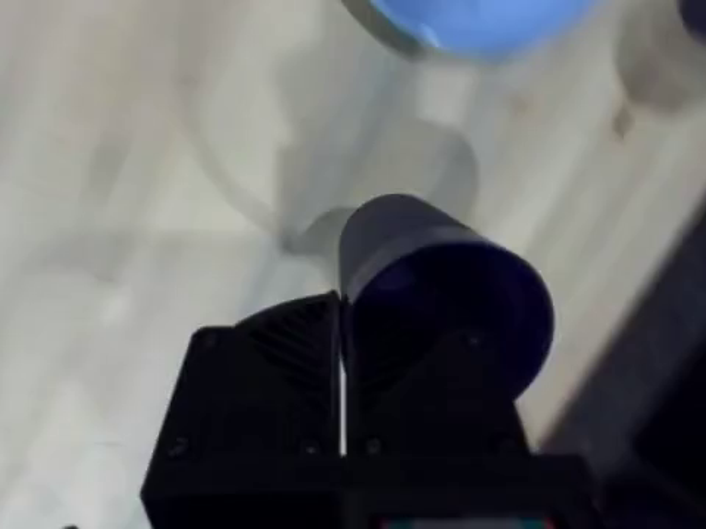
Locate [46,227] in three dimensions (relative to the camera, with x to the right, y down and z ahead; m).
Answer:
(-0.193, -0.024, 0.331)

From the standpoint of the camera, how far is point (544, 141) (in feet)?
1.144

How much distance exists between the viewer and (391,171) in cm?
34.3

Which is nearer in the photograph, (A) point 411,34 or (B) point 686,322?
(A) point 411,34

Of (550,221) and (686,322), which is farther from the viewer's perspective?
(686,322)

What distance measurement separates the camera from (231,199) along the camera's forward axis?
0.338 meters

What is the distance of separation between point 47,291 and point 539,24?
0.346 meters

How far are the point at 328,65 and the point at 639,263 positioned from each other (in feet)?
0.813

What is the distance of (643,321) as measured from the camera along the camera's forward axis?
4.424 feet

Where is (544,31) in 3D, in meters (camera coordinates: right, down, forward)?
(0.113, -0.138, 0.319)

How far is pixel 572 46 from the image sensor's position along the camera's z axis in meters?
0.336

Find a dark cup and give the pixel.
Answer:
(449, 287)

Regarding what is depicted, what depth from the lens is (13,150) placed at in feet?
1.044

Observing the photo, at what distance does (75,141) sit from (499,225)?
0.273 meters

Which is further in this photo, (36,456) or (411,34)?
(36,456)

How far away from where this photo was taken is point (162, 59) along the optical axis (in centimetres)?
31.2

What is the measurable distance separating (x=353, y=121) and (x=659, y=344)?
51.87 inches

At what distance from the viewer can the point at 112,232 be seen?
0.336 m
